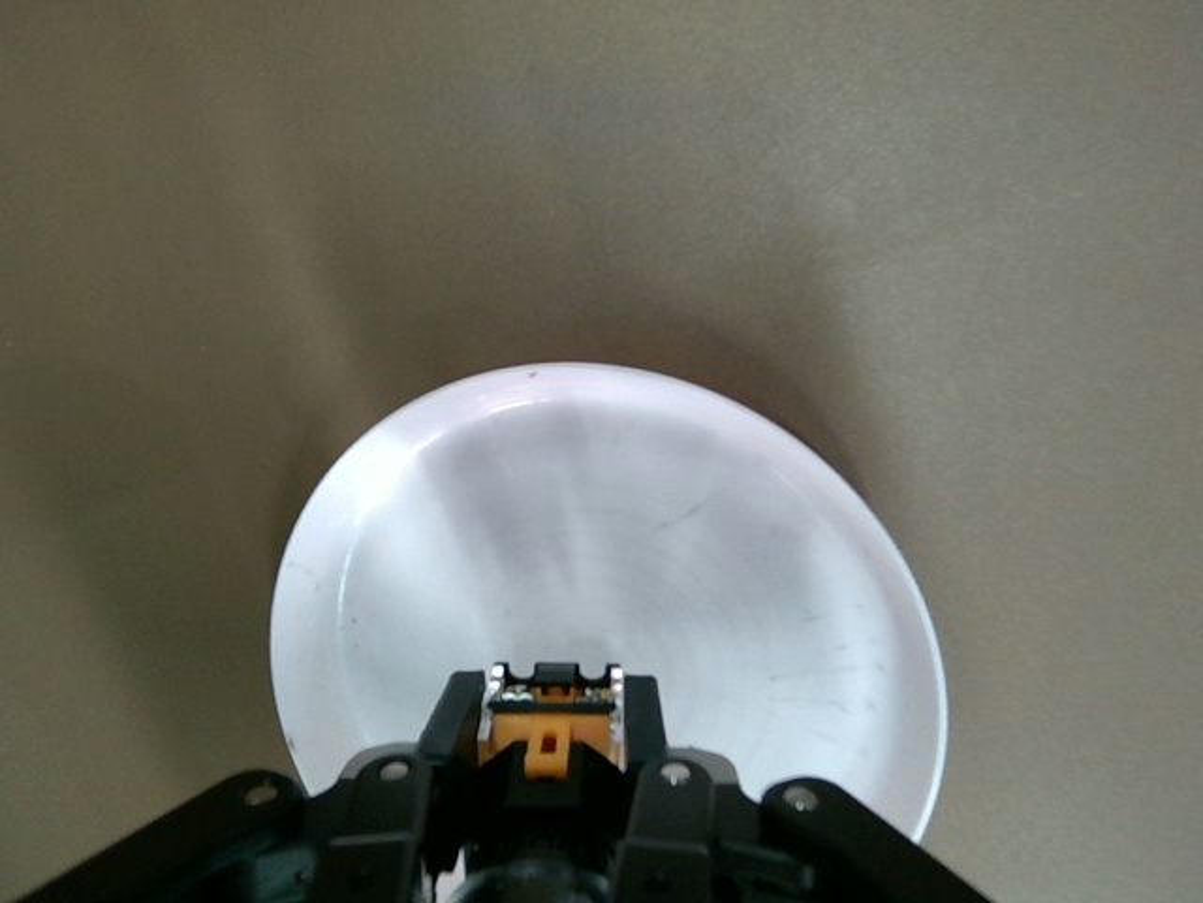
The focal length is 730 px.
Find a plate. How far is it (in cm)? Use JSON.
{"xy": [591, 516], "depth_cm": 20.1}
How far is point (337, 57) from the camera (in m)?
0.192
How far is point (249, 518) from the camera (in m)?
0.227
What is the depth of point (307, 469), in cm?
21.9
